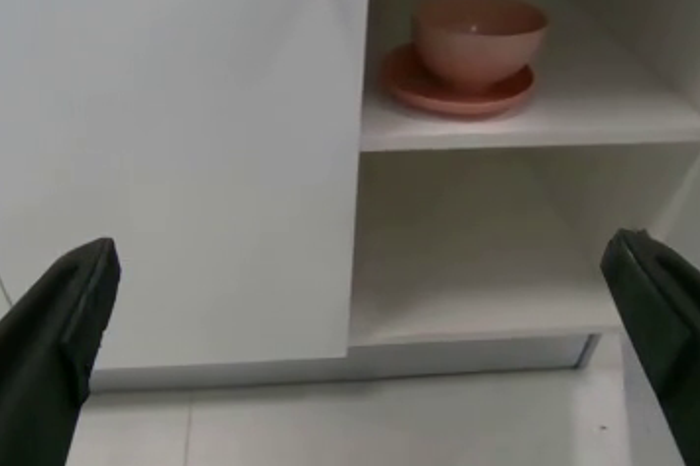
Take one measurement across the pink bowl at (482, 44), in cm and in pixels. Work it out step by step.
Actual size ~ 12.4 cm
Opposite edges: (415, 44), (539, 44)
Size in the image = 539 - 415 = 124 px
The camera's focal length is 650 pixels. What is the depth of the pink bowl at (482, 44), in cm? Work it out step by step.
Depth = focal length * actual size / size in the image = 650 * 12.4 / 124 = 65.0 cm
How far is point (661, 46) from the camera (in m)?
0.723
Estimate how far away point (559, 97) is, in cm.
70.1
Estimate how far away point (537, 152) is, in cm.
101.4
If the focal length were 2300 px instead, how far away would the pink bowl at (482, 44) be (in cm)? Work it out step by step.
Depth = focal length * actual size / size in the image = 2300 * 12.4 / 124 = 230.0 cm
